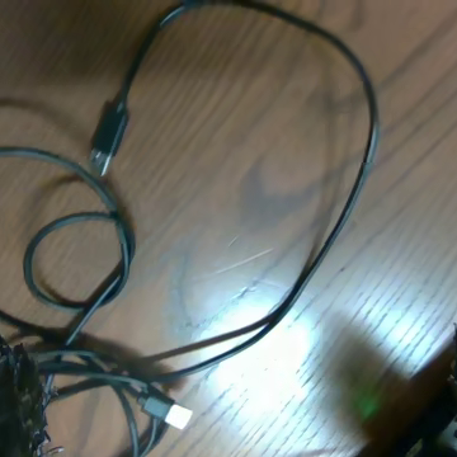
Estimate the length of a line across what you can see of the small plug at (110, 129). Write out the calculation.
True size: about 4.5 cm
Opposite edges: (96, 171), (120, 101)
Size in pixels = sqrt((120 - 96)^2 + (171 - 101)^2) = 74 px
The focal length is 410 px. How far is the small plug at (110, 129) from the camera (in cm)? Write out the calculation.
Distance = focal length * true size / size in pixels = 410 * 4.5 / 74 = 24.9 cm
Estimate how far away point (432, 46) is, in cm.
25.5
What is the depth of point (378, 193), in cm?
26.8
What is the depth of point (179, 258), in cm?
26.9
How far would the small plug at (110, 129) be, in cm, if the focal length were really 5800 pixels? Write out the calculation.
Distance = focal length * true size / size in pixels = 5800 * 4.5 / 74 = 352.7 cm
